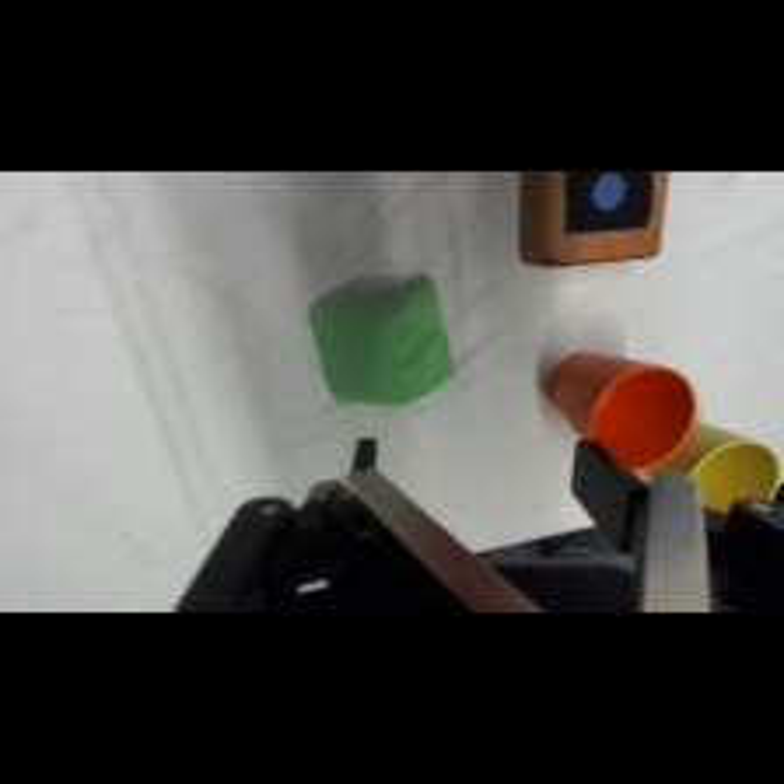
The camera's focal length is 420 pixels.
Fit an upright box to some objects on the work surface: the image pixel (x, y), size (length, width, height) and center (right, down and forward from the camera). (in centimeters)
1. green cube: [379, 341], [9.6, 8.6, 4.6], [-0.7, -3.6, 31.2] cm
2. orange cup: [642, 414], [8.5, 7.1, 7.2], [17.6, 0.7, 33.5] cm

